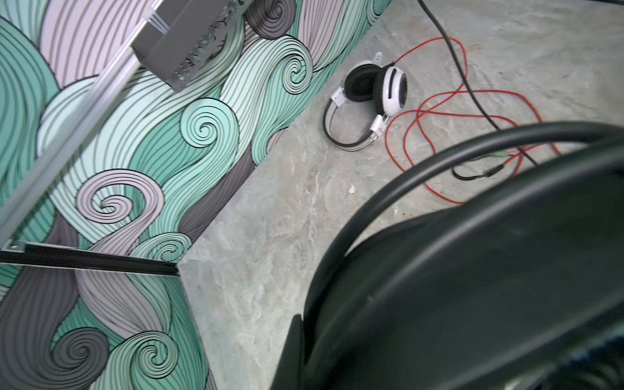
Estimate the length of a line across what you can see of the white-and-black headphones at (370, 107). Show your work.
Real size ≈ 14.9 cm
Edge pixels: (342, 86), (388, 121)
Apparent size = √((388 − 342)² + (121 − 86)²) = 58 px
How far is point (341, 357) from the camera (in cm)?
6.2
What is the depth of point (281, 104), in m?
0.675
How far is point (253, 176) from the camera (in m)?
0.710
